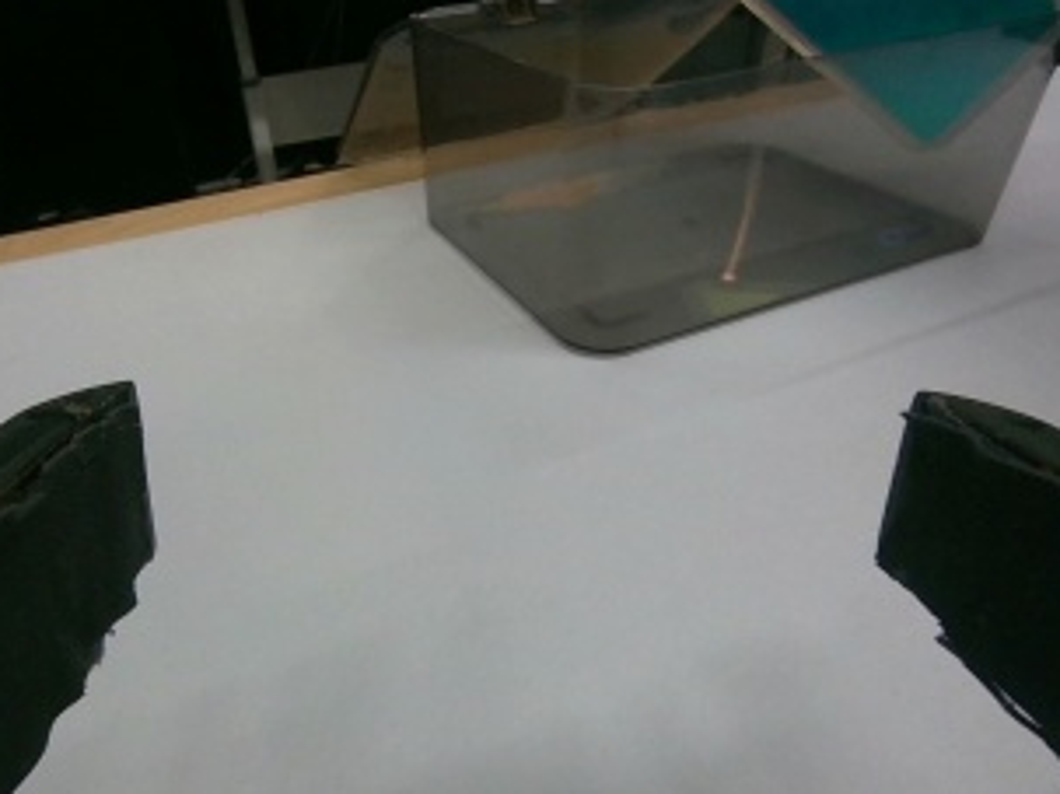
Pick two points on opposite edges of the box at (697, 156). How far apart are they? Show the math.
Physical span ≈ 25.9 cm
Endpoints: (429, 189), (1033, 115)
Span in pixels = √((1033 − 429)² + (189 − 115)²) = 609 px
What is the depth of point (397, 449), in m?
0.251
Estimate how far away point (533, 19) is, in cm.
38.0
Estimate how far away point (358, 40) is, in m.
1.745
